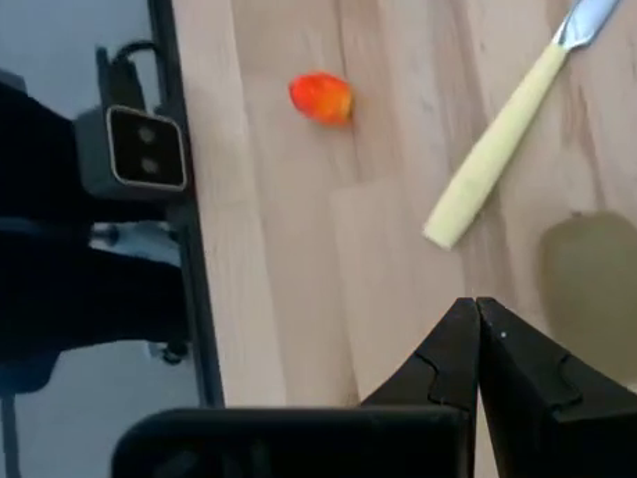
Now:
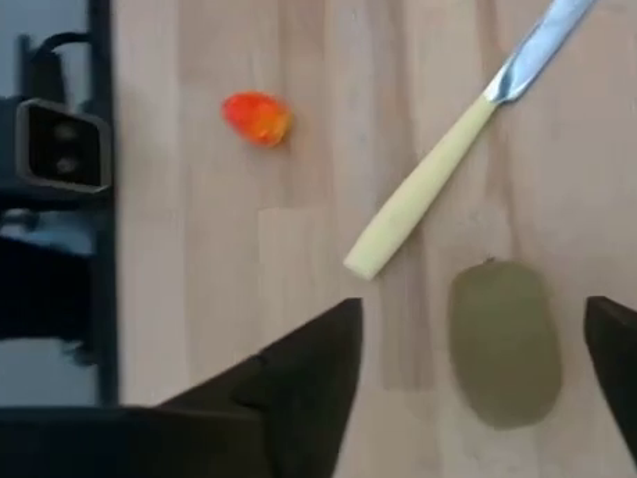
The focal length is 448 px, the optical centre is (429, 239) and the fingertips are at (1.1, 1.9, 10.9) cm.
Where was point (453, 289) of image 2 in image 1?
[539, 249]
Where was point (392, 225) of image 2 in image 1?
[468, 190]
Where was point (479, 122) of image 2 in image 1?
[551, 72]
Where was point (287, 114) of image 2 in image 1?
[350, 91]
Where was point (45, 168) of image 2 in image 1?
[131, 171]
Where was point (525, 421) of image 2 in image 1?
out of view
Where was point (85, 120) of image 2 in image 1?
[163, 120]
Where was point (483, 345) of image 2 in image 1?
[583, 300]
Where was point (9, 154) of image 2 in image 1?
[101, 160]
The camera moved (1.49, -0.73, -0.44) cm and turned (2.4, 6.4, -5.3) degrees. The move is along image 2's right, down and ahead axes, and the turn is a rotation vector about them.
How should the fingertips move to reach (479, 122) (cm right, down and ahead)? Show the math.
Match in image 1: (551, 72)
Lens distortion: small
Corrected for the turn = (551, 72) rotated by (-2.4, -6.4, 5.3) degrees = (511, 106)
Parallax in x = 511 - 479 = 32 px
Pixels from centre = 511 - 429 = 82 px
Depth = (focal length · move right - pixels from centre · move ahead) / parallax = (448 · 1.49 - 82 · (-0.44)) / 32 = (667.52 - (-36.08)) / 32 = 703.6 / 32 = 22.0 cm
Right of the camera = (x - centre x) · depth / focal length = (479 - 429) · 22.0 / 448 = 2.5 cm
Down from the camera = (y - centre y) · depth / focal length = (122 - 239) · 22.0 / 448 = -5.7 cm
From the fingertips = (right, down, depth) - fingertips = (2.5, -5.7, 22.0) - (1.1, 1.9, 10.9) = (1.4, -7.6, 11.1) cm
Between the fingers? no
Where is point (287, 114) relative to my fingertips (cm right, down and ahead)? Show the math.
Match in image 1: (350, 91)
Lens distortion: small
Corrected for the turn = (350, 91) rotated by (-2.4, -6.4, 5.3) degrees = (312, 99)
Parallax in x = 312 - 287 = 25 px
Pixels from centre = 312 - 429 = -117 px
Depth = (focal length · move right - pixels from centre · move ahead) / parallax = (448 · 1.49 - (-117) · (-0.44)) / 25 = (667.52 - 51.48) / 25 = 616.04 / 25 = 24.6 cm
Right of the camera = (x - centre x) · depth / focal length = (287 - 429) · 24.6 / 448 = -7.8 cm
Down from the camera = (y - centre y) · depth / focal length = (114 - 239) · 24.6 / 448 = -6.9 cm
From the fingertips = (right, down, depth) - fingertips = (-7.8, -6.9, 24.6) - (1.1, 1.9, 10.9) = (-8.9, -8.8, 13.7) cm
Between the fingers? no
